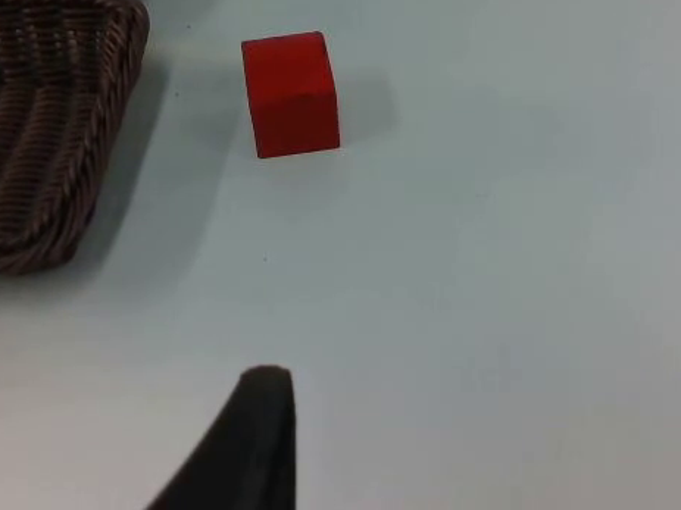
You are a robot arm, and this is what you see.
Would a 3 cm slot accommodate the red cube widthwise? Yes or no? no
Please, the length of the red cube? roughly 6.7 cm
Checking: how far is the red cube from my camera right now? roughly 47.8 cm
